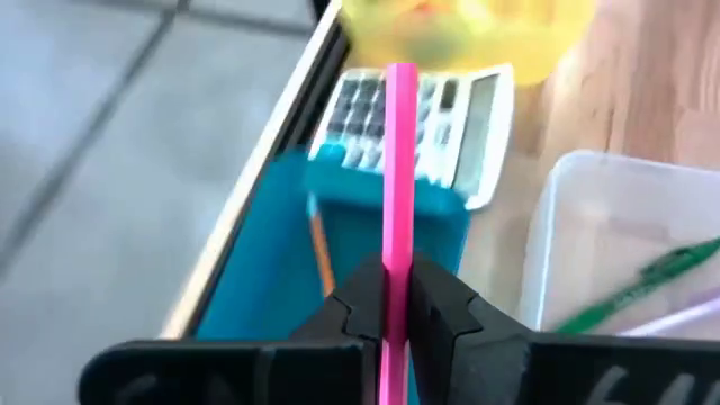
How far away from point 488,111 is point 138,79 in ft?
5.777

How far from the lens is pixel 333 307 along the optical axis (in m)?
0.069

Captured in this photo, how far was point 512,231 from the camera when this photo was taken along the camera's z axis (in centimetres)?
26.2

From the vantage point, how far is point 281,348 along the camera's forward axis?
0.034 meters

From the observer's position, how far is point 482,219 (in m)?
0.268

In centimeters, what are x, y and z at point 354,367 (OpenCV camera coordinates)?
(-0.1, 1.5, 3.4)

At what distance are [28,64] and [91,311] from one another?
1.353m

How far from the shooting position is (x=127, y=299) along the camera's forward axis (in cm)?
118.1

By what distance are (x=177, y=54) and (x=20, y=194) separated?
0.833m

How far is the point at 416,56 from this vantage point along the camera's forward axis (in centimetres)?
29.8

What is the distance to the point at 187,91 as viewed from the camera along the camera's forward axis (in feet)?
4.931

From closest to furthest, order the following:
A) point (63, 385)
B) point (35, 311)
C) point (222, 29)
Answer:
point (63, 385) → point (35, 311) → point (222, 29)

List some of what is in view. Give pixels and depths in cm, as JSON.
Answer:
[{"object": "pink pencil", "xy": [399, 159], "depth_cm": 8.8}, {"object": "tan pencil", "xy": [321, 253], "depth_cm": 26.5}]

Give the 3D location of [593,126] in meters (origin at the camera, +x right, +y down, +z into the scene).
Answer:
(0.182, -0.062, 0.284)

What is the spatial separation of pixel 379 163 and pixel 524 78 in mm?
144

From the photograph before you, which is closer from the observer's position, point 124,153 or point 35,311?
point 35,311

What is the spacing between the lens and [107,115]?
151.5 centimetres

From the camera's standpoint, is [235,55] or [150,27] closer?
[235,55]
